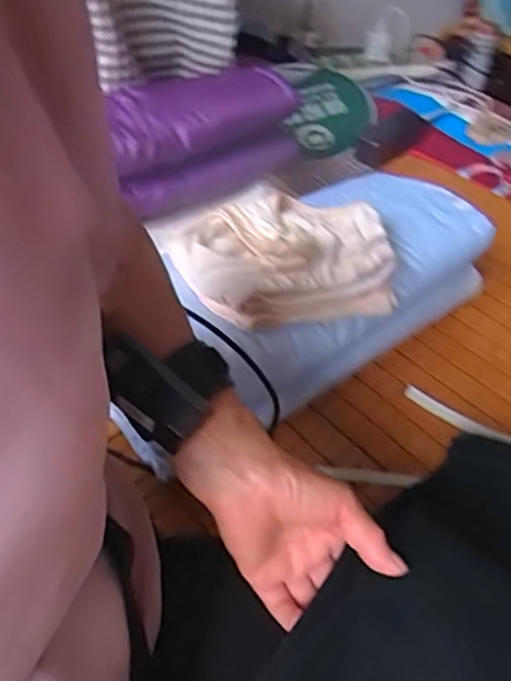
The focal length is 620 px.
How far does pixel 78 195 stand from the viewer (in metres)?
0.233

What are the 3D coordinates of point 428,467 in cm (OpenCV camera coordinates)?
(17.4, 12.7, 62.4)

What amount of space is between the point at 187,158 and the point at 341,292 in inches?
10.75

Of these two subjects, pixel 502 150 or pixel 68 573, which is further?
pixel 502 150

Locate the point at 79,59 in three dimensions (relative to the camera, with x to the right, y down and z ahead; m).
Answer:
(-0.065, -0.103, 0.228)

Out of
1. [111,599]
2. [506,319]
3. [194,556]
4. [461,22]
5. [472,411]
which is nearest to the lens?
[111,599]

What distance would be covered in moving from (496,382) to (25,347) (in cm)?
62.4

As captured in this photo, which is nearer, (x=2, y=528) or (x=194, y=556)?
(x=2, y=528)

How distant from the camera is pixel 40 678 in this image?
0.263m

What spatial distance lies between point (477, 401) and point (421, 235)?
19.8 centimetres

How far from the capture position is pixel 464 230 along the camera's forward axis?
71.7cm

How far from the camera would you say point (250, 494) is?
14.23 inches

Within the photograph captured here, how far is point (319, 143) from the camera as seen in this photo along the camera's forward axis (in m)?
1.101

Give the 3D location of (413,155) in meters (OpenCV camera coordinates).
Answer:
(0.273, -0.320, 1.063)

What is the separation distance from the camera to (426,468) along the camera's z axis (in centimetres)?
62.4

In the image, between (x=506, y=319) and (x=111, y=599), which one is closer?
(x=111, y=599)

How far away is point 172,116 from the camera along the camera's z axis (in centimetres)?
73.0

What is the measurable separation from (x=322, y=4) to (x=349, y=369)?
1279 millimetres

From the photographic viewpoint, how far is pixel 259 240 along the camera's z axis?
25.04 inches

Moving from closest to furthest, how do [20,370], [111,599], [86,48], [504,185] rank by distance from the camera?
[20,370] → [86,48] → [111,599] → [504,185]

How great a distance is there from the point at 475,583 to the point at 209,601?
0.179 m

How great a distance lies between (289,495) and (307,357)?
0.804 ft

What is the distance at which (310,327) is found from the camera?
617 millimetres
